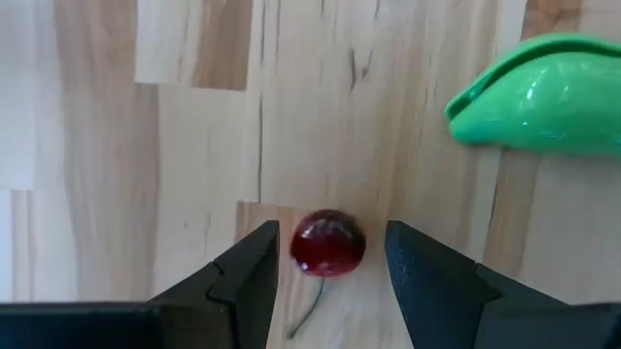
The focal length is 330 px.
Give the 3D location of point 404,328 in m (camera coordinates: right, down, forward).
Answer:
(0.035, 0.057, 0.120)

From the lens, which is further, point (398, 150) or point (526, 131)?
point (398, 150)

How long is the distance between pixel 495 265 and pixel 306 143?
8.0cm

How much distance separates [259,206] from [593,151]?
104mm

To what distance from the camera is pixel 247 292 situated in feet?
0.214

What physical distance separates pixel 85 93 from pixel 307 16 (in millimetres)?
92

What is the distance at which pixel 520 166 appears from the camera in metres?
0.110

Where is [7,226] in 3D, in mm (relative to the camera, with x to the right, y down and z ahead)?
(-133, 23, 142)

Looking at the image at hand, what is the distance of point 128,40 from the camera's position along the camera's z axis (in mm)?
124

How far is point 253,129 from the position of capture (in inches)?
4.79

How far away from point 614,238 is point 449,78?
0.253 feet

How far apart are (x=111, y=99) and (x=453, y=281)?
13.4 cm

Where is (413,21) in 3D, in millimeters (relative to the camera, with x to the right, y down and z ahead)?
(34, -51, 110)

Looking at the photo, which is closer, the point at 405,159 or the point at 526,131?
the point at 526,131

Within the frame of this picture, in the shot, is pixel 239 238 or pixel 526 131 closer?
pixel 526 131

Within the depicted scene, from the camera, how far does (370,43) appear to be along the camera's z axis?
0.370 ft

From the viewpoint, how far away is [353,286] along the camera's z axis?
120 millimetres

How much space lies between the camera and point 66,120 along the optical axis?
0.131 meters

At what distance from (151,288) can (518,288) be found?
12.8 cm

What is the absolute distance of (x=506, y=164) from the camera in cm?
11.1

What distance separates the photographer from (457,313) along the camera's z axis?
6.7 cm
